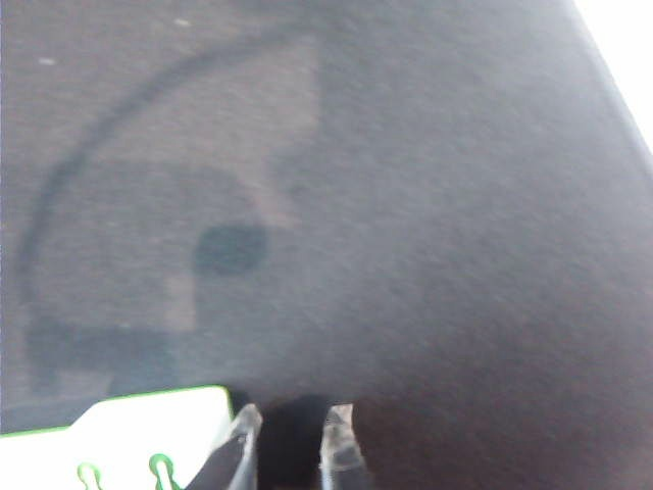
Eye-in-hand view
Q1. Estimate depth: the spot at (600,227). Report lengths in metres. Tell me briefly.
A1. The spot at (600,227) sits 0.099m from the camera.

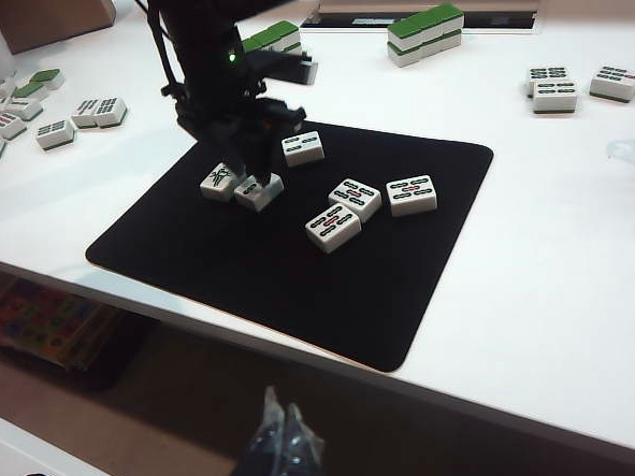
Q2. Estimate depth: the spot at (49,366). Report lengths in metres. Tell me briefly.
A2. The spot at (49,366) sits 1.393m from the camera.

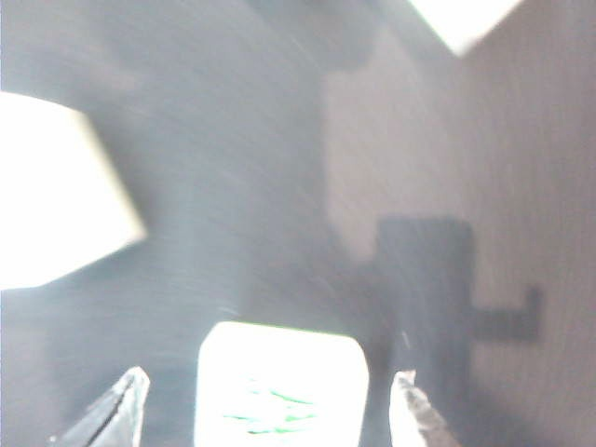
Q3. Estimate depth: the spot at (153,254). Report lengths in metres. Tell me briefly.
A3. The spot at (153,254) sits 0.138m from the camera.

